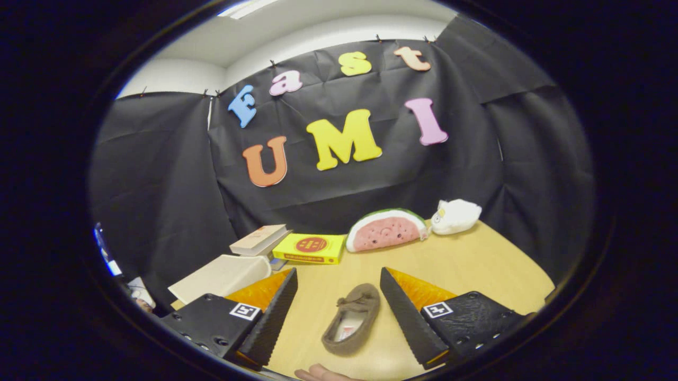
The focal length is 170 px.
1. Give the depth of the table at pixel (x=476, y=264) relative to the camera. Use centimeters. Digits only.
32.6
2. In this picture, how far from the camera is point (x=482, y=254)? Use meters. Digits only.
0.358
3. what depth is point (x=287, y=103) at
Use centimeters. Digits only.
88.5
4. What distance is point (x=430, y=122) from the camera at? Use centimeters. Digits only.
75.0
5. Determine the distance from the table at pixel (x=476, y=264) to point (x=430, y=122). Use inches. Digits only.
31.3
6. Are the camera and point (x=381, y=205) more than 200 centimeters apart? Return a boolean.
False
